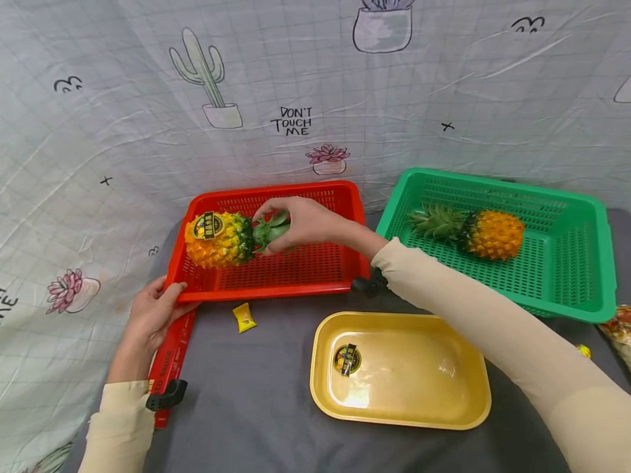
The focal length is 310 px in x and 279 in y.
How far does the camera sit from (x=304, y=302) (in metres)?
0.580

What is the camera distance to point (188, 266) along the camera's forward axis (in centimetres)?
59.0

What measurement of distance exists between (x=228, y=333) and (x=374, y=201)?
43.1 cm

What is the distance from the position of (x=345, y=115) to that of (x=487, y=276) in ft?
1.369

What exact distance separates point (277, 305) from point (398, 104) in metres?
0.443

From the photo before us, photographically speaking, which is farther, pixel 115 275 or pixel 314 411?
pixel 115 275

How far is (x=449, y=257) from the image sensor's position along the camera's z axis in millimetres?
613

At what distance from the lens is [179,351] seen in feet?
1.782

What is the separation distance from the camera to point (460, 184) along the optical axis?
2.051 feet

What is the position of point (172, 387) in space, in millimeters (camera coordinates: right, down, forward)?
(-212, 248, 461)

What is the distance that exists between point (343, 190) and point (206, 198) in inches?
11.33

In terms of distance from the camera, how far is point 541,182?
0.605 m

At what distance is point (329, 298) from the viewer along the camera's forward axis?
1.890ft

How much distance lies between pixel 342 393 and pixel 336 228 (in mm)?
298

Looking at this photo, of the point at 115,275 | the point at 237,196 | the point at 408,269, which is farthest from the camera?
the point at 237,196

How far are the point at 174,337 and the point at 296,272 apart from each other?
9.88 inches

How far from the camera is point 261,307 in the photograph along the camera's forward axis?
0.585m

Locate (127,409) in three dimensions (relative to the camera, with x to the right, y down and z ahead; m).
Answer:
(-0.239, 0.244, 0.398)

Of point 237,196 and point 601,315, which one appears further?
point 237,196

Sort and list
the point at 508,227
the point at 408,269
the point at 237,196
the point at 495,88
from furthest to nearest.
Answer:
the point at 237,196
the point at 508,227
the point at 495,88
the point at 408,269

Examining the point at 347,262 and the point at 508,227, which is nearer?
the point at 508,227

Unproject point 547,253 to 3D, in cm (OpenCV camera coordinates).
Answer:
(44.4, 3.5, 57.9)

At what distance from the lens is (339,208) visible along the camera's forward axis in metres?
0.648
